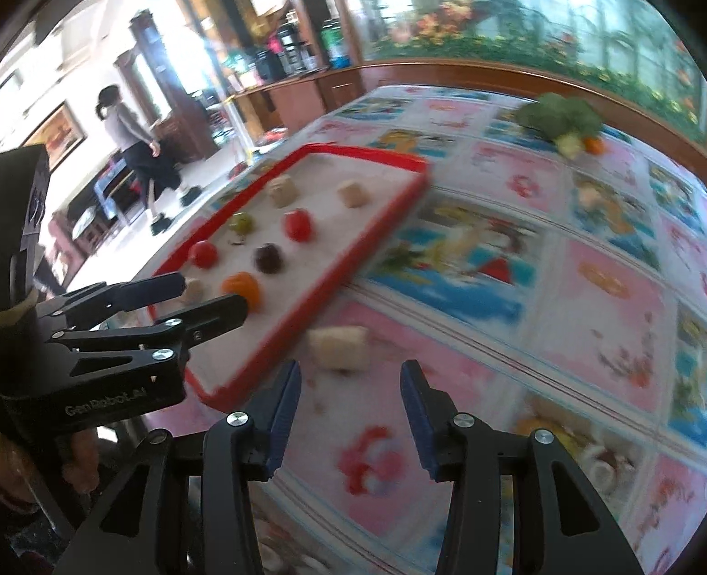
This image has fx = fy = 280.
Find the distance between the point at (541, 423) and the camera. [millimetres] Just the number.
125
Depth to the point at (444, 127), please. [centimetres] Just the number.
36.2
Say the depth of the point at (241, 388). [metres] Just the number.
0.167
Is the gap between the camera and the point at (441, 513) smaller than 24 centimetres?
Yes.
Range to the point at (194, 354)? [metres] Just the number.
0.214
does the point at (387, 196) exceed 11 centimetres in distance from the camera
Yes.
